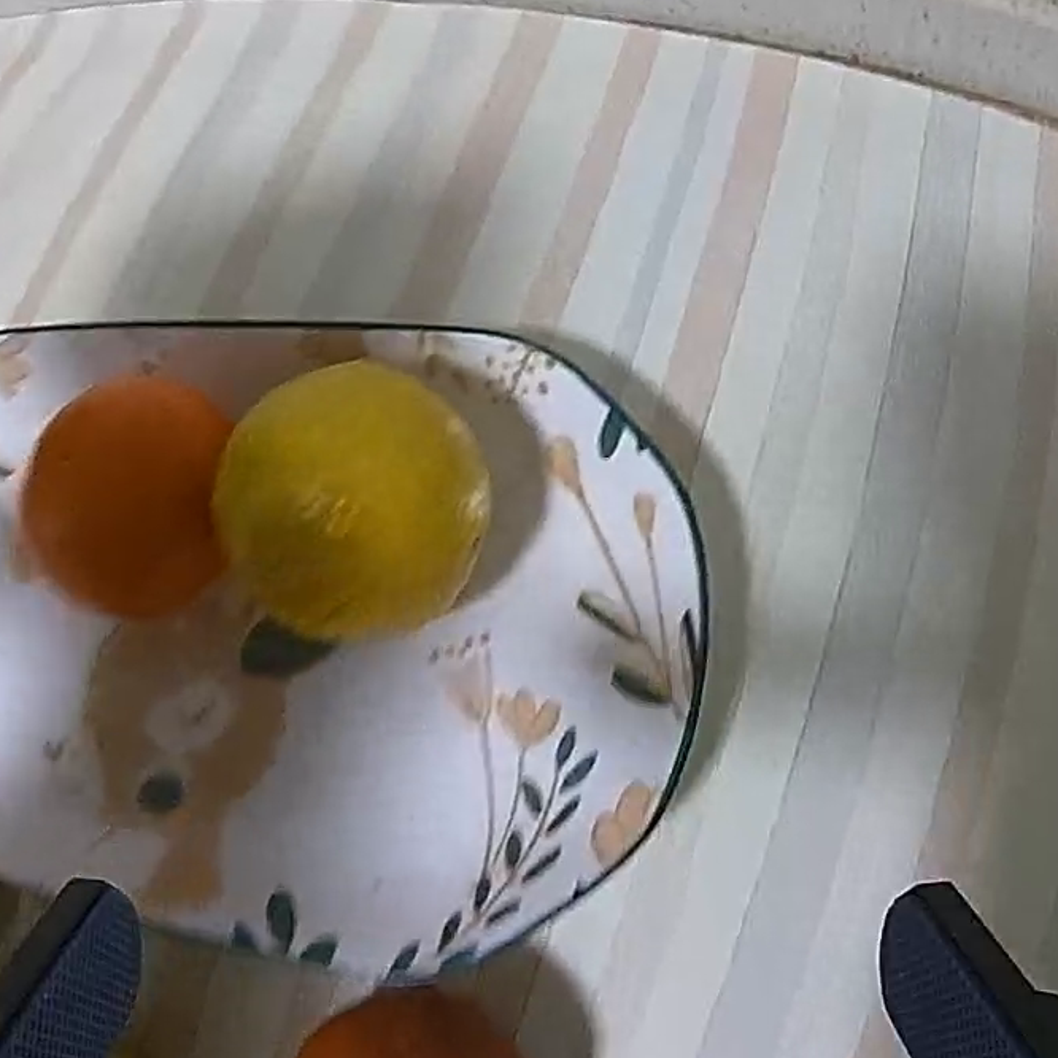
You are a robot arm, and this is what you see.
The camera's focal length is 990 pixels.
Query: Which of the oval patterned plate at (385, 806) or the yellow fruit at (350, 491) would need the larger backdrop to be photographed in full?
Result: The oval patterned plate
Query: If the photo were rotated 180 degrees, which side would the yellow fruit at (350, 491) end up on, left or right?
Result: Right
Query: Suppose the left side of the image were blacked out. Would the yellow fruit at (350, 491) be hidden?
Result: Yes
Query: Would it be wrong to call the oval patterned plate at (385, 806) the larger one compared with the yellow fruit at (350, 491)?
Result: No
